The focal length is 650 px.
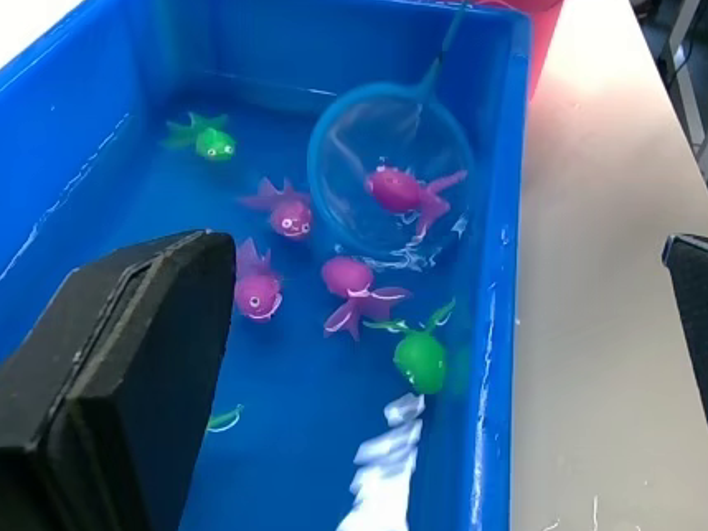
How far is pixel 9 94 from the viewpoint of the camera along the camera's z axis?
0.24 metres

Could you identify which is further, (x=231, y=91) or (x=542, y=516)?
(x=231, y=91)

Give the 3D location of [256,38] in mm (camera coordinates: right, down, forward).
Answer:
(-47, -110, 322)

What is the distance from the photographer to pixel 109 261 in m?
0.07

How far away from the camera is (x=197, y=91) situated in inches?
13.65

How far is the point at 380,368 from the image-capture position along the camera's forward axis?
22.6cm

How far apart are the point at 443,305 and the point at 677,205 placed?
0.17m

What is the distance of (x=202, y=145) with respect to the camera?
1.050 feet

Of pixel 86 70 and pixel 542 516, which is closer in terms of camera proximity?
pixel 542 516

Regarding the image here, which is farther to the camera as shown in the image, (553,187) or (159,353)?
(553,187)

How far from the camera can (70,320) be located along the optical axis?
0.216 feet

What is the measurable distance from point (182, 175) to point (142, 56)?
61 mm

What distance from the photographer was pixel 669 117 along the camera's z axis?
392mm

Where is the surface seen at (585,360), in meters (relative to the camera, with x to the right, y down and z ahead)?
(0.088, 0.036, 0.239)

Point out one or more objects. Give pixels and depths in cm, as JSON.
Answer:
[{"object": "green fish", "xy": [420, 355], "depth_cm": 21.4}]

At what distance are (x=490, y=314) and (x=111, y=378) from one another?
12.6 centimetres

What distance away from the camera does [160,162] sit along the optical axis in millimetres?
320
